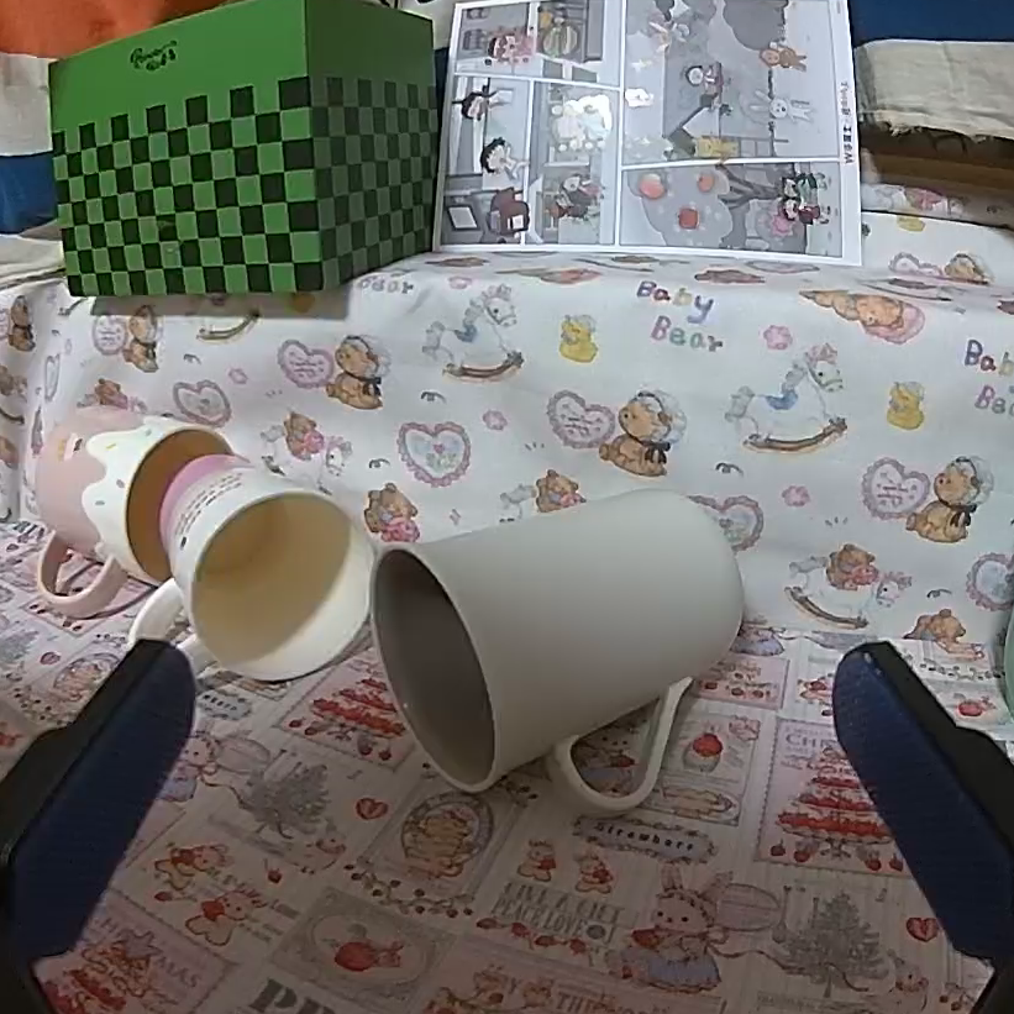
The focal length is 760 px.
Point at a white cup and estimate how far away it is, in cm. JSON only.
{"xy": [518, 639], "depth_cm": 20.9}
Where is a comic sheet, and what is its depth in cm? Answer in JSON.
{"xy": [628, 120], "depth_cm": 37.3}
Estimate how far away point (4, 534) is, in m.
0.40
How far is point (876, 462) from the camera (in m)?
0.27
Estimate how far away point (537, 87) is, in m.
0.39
